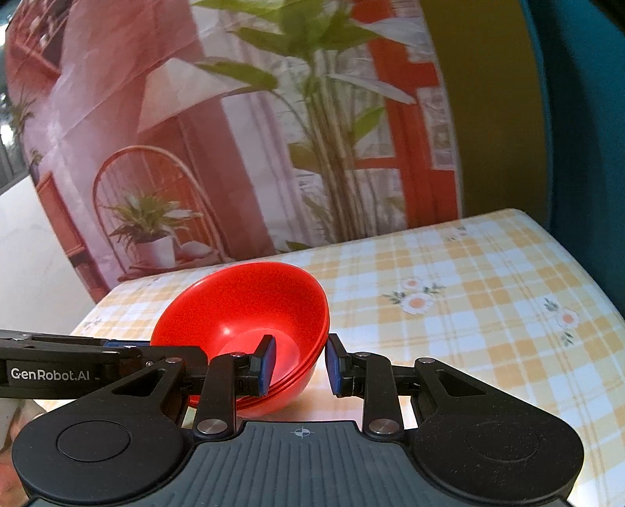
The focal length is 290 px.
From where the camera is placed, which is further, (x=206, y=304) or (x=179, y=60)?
(x=179, y=60)

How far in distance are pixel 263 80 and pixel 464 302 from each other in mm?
485

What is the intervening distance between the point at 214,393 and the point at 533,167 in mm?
694

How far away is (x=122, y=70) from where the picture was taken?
0.455 meters

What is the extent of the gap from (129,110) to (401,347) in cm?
71.3

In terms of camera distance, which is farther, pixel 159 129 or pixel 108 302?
pixel 108 302

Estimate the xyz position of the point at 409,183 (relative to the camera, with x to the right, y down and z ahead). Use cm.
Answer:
(19.9, -16.3, 48.9)

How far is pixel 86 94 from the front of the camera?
49.9 cm

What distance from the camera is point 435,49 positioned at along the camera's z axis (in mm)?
345

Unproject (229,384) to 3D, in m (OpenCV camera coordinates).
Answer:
(-0.020, 0.032, 0.077)

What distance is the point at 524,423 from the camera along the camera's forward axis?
1.77 inches

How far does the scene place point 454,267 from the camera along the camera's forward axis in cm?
35.1

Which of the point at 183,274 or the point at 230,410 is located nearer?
the point at 230,410

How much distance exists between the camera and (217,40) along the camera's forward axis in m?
0.405

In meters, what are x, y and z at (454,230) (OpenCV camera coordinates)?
(0.258, -0.070, 0.433)

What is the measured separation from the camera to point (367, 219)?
0.553 m

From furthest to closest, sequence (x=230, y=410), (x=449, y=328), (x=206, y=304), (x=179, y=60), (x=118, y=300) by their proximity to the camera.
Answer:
(x=118, y=300), (x=179, y=60), (x=449, y=328), (x=206, y=304), (x=230, y=410)

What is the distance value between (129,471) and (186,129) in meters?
0.627

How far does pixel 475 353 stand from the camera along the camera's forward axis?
0.761 feet

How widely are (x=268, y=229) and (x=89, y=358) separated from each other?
1.817 ft

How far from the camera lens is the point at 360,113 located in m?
0.444

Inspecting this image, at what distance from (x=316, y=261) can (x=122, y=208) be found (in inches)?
22.57

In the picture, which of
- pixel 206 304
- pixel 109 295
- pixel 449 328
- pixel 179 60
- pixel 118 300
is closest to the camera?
pixel 206 304
